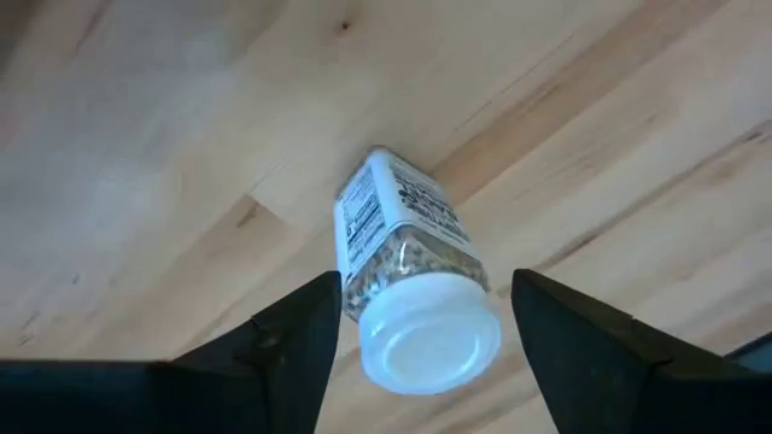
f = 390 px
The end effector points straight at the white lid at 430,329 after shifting 2 mm to the right and 13 mm down.
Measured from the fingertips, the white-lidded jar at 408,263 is 16 mm away.
